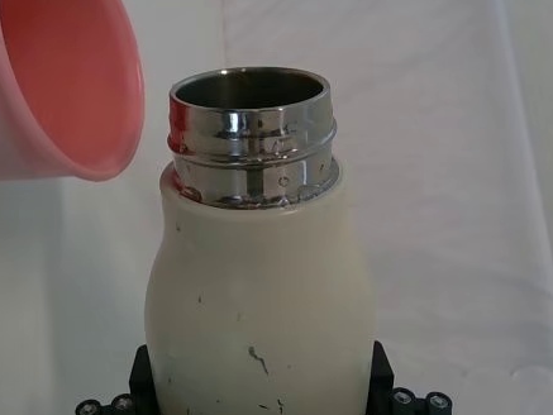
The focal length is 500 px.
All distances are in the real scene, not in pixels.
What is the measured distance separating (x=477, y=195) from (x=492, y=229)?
0.035 metres

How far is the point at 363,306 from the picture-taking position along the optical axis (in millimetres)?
138

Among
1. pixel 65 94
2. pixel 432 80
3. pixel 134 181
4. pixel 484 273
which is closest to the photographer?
pixel 65 94

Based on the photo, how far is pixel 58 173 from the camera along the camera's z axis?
0.396ft

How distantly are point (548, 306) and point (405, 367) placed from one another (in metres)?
0.139

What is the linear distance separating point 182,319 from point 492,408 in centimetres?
42.7

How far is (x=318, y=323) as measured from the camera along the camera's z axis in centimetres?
12.7

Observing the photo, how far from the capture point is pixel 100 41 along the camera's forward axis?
15.1 cm

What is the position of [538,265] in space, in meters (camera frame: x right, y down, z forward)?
(0.239, 0.053, 0.472)

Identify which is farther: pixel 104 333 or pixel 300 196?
pixel 104 333

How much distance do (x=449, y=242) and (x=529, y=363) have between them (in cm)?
12.5

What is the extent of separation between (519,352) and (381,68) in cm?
30.2

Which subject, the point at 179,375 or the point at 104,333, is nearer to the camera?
the point at 179,375

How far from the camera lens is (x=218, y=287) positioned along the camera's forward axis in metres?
0.122

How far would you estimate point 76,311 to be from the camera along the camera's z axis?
24.1cm

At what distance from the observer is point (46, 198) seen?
230mm

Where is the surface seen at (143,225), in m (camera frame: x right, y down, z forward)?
(-0.087, 0.012, 0.321)

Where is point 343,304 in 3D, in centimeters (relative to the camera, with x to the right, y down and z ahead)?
(1.7, 2.5, 13.1)

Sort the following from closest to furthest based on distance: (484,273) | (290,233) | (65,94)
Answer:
(290,233)
(65,94)
(484,273)

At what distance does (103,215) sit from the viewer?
0.277 m

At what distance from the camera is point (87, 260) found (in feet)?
0.840

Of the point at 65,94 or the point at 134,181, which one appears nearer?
the point at 65,94

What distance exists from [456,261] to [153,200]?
301mm
